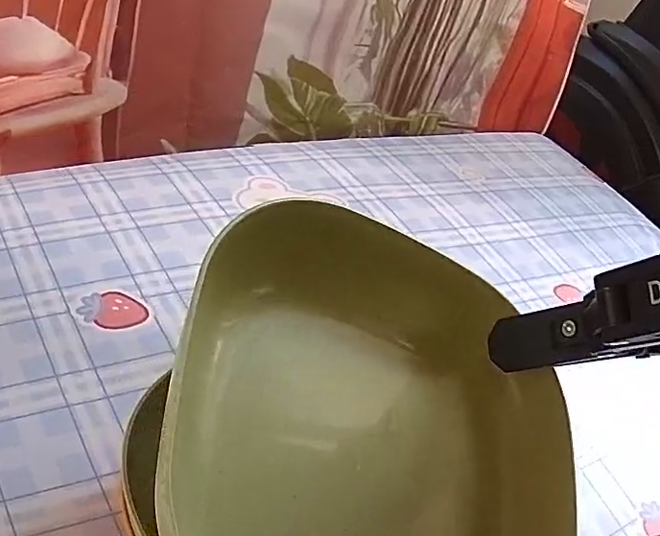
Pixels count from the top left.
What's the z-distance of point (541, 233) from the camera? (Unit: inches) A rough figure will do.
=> 18 inches
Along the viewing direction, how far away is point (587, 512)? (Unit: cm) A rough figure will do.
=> 28 centimeters
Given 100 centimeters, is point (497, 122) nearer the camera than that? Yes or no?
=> yes
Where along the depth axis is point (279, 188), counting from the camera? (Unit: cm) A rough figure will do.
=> 40 centimeters
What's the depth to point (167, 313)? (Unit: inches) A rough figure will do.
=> 12 inches
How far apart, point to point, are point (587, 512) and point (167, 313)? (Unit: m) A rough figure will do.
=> 0.20 meters
